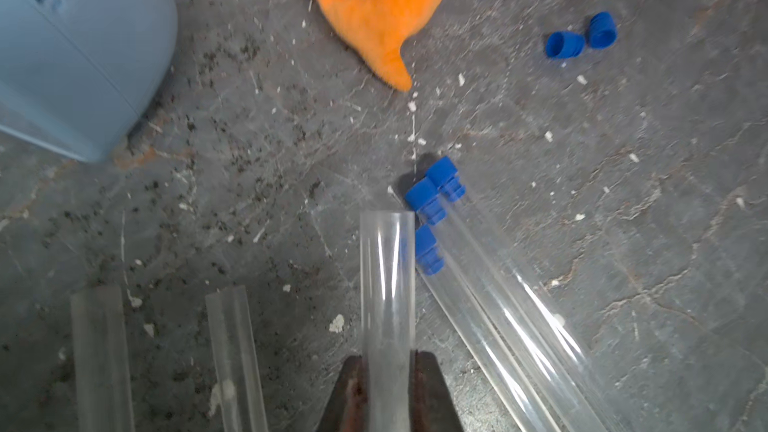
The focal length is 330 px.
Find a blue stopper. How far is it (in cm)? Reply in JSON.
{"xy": [422, 195], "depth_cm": 16.3}
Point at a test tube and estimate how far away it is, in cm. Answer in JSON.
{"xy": [100, 354], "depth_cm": 12.9}
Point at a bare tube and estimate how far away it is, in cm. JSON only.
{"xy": [229, 323], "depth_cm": 14.4}
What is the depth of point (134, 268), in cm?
14.3
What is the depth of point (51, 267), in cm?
13.7
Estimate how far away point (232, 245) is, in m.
0.152
